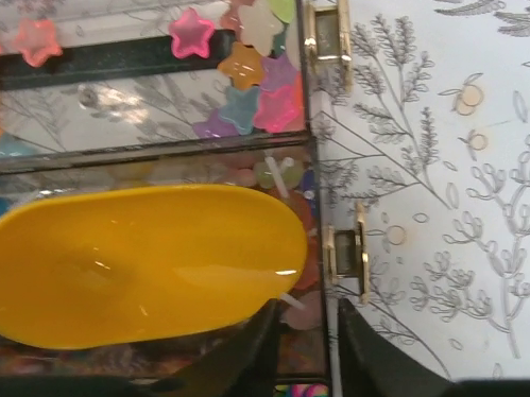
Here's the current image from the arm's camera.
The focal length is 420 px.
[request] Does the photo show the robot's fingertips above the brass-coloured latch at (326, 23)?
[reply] no
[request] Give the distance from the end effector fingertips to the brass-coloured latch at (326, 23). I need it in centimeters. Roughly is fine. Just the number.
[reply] 11
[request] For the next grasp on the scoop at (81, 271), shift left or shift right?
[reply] left
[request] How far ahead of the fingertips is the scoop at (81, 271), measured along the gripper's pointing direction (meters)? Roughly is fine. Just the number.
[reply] 0.02
